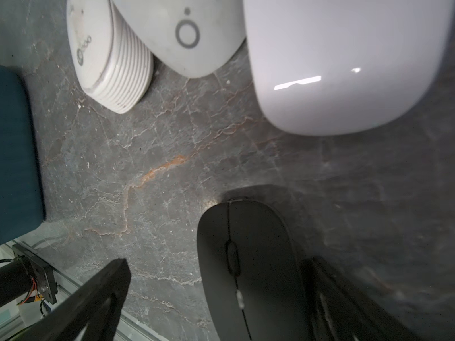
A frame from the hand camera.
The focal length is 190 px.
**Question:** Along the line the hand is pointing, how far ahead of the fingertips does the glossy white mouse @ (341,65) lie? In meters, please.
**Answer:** roughly 0.009 metres

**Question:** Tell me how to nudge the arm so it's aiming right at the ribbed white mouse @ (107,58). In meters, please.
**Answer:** left: 0.066 metres / up: 0.090 metres

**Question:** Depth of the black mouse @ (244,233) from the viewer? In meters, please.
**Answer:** roughly 0.095 metres

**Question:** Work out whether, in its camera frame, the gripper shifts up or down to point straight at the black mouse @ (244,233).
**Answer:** up

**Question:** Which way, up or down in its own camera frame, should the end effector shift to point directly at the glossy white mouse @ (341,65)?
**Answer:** up

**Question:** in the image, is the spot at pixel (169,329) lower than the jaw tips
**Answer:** yep

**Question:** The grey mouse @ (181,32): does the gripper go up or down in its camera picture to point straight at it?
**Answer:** up

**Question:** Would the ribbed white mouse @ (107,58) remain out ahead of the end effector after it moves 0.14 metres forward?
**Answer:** nope

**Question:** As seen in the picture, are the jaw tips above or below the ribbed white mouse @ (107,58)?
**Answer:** below

